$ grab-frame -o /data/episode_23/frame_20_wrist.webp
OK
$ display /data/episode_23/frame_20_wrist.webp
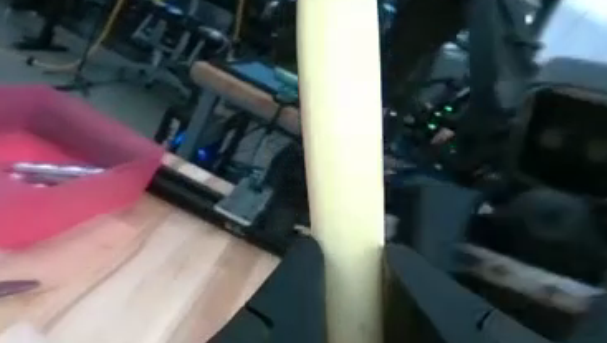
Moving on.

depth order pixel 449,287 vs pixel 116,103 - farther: Pixel 116,103
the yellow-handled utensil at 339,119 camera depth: 10 cm
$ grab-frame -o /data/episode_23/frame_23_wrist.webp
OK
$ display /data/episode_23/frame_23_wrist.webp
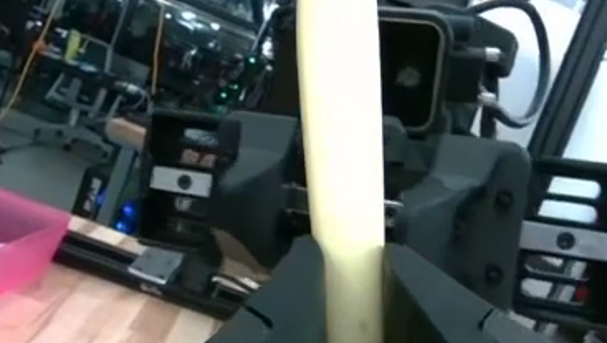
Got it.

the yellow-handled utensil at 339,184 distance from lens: 10 cm
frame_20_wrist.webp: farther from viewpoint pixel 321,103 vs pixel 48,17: Pixel 48,17
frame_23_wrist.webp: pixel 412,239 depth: 13 cm
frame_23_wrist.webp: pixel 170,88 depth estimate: 423 cm
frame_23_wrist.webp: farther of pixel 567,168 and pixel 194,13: Pixel 194,13
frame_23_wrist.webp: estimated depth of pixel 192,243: 23 cm
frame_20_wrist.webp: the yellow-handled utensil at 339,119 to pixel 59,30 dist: 479 cm
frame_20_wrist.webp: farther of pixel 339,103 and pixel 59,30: Pixel 59,30
